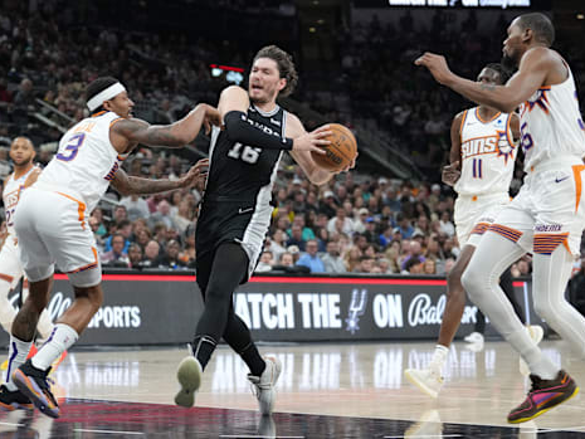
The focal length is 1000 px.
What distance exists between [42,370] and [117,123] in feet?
5.47

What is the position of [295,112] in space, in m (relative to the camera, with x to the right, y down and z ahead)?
(0.08, -3.37, 31.47)

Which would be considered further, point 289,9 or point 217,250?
point 289,9

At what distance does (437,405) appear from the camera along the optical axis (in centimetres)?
736

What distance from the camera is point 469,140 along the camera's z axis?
9.19 m

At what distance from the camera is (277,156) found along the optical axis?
259 inches

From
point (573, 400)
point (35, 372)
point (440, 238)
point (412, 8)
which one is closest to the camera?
point (35, 372)

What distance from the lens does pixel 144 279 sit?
14.8 metres

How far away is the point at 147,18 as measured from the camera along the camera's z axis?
3223 cm

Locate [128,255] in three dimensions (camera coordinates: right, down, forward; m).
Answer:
(-2.49, 0.56, 15.14)

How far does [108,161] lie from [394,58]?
27.8m

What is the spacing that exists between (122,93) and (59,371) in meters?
4.17

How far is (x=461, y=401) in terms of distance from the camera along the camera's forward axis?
768 cm

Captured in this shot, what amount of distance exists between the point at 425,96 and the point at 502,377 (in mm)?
23251

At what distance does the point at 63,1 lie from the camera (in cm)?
2921

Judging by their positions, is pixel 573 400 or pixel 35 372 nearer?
pixel 35 372

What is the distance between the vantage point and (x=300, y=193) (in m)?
21.2

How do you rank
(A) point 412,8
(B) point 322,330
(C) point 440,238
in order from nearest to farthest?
1. (B) point 322,330
2. (C) point 440,238
3. (A) point 412,8

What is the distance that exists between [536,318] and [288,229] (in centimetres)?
506

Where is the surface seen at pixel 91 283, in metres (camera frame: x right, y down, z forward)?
(-1.34, 0.43, 6.60)

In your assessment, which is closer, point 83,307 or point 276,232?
point 83,307

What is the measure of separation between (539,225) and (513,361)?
680 centimetres

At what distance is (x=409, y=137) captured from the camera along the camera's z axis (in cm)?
3095
